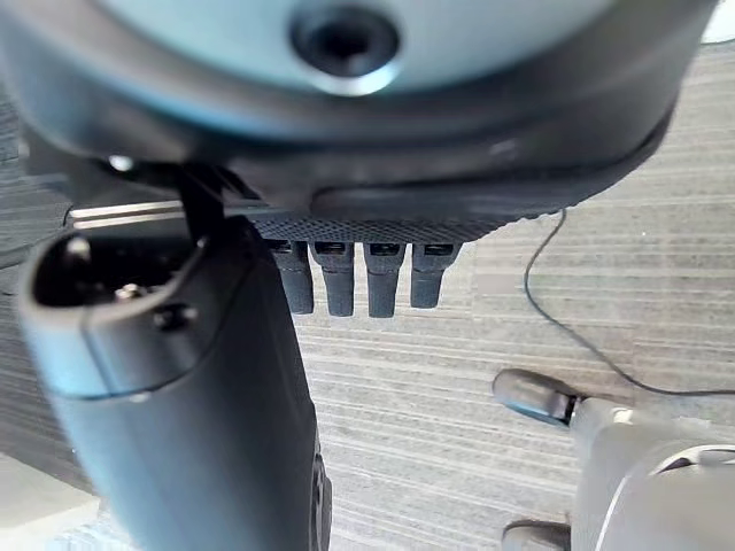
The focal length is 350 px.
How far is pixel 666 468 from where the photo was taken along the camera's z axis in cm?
23.4

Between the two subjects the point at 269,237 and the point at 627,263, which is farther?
the point at 627,263

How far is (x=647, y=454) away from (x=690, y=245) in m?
0.38

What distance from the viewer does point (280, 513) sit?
71 millimetres

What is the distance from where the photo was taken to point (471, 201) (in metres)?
0.07

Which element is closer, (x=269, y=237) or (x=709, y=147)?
(x=269, y=237)

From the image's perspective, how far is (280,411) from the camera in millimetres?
69

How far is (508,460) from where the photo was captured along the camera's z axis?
1.798 feet

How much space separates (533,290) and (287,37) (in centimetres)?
59.1

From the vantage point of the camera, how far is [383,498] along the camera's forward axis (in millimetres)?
614

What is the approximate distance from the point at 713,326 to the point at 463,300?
33.4cm

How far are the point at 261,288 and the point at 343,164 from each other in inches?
1.06

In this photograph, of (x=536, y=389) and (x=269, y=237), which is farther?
(x=536, y=389)

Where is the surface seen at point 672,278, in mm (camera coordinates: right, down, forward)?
(434, -13, 492)

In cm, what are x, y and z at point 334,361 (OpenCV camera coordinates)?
(-6.3, 14.4, 67.7)

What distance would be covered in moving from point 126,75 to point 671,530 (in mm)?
301

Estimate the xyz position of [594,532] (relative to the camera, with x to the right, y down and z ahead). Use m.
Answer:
(0.164, 0.177, 0.249)

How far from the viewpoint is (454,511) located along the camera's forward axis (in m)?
0.57

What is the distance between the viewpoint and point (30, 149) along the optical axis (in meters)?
0.05

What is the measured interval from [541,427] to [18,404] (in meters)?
1.51

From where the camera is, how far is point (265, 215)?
77 mm

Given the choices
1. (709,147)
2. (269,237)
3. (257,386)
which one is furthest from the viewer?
(709,147)

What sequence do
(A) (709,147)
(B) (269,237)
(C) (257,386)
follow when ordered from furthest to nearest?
(A) (709,147) → (B) (269,237) → (C) (257,386)
